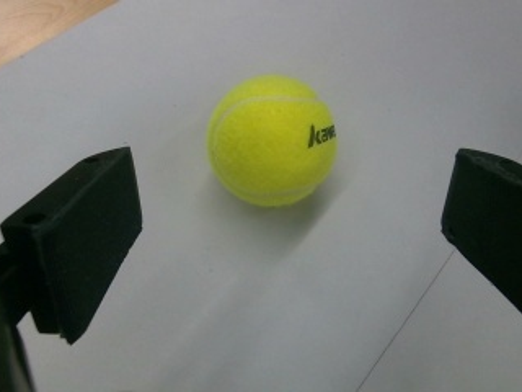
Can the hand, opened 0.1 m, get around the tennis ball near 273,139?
Yes
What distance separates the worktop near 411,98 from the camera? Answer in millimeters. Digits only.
247
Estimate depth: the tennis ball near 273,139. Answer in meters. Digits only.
0.15
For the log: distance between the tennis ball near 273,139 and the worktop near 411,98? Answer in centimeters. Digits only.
14
